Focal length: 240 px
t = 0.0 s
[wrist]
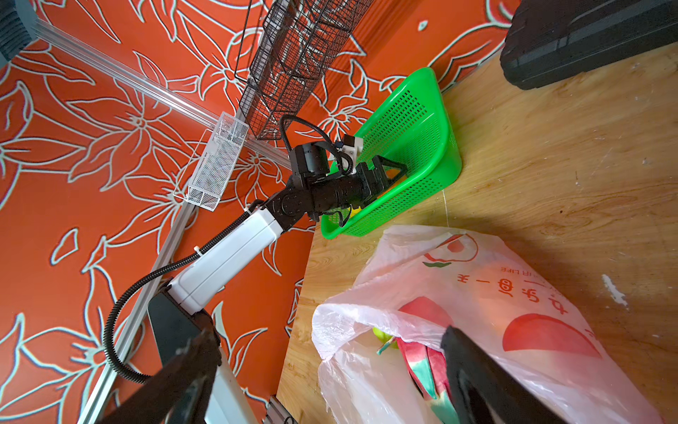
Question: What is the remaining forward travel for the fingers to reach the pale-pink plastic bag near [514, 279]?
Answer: Roughly 4.6 inches.

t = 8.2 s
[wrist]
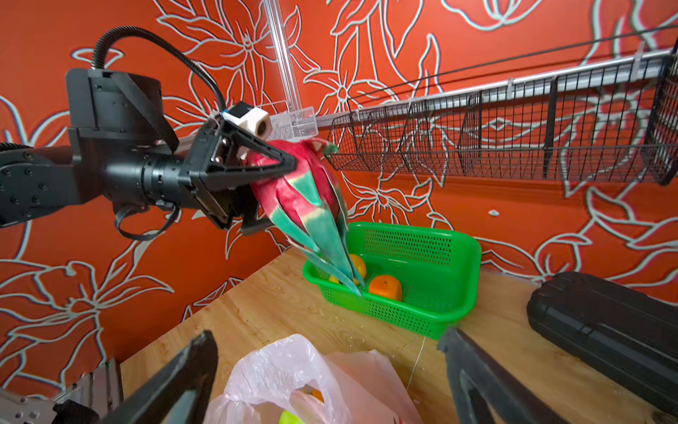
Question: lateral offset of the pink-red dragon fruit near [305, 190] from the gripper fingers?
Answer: 0.9 inches left to line up with the pink-red dragon fruit near [305, 190].

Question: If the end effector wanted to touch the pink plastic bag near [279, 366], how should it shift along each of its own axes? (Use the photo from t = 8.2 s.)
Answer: It needs 2.4 inches left, 8.5 inches down and 4.7 inches forward.

